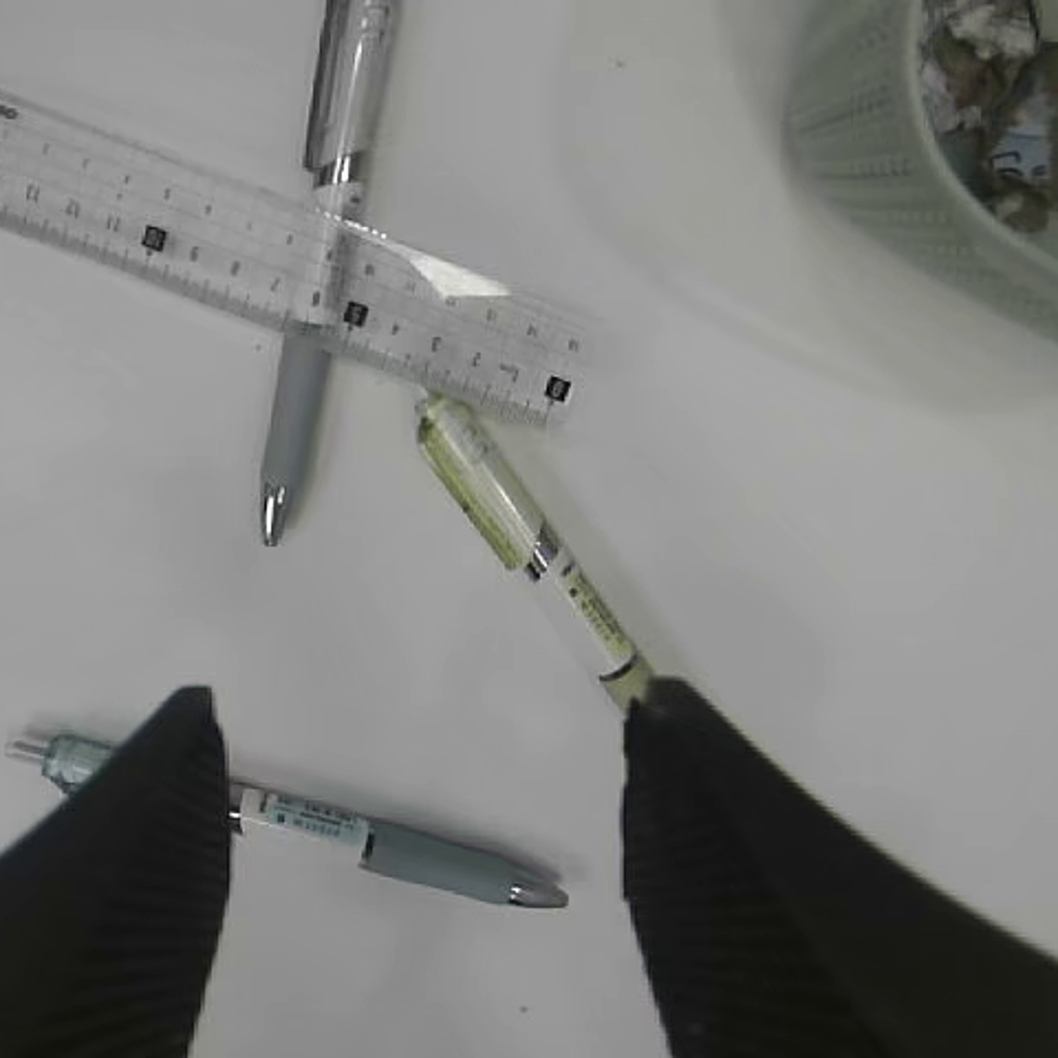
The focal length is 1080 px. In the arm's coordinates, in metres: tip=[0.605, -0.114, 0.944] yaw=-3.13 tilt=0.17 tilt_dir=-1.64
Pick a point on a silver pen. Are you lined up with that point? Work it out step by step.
Silver pen: at (355, 34)
Where the gripper would land: (402, 434)
Error right in the picture ≈ -0.010 m
Error up in the picture ≈ 0.091 m
Picture right, in the arm's axes = (cos(yaw), sin(yaw)) = (cos(-3.13), sin(-3.13)) = (-1.000, -0.012)
Picture up, in the arm's axes = (-sin(yaw), cos(yaw)) = (0.012, -1.000)
Move = error right * picture right + error up * picture up = -0.010 * (-1.000, -0.012) + 0.091 * (0.012, -1.000) = (0.011, -0.091) m
New position = tip + move = (0.605, -0.114) + (0.011, -0.091) = (0.616, -0.205) m
Length of the move = sqrt(0.011^2 + (-0.091)^2) = 0.092 m
Lined up (within 0.02 m)? 0.092 >= 0.02, so no
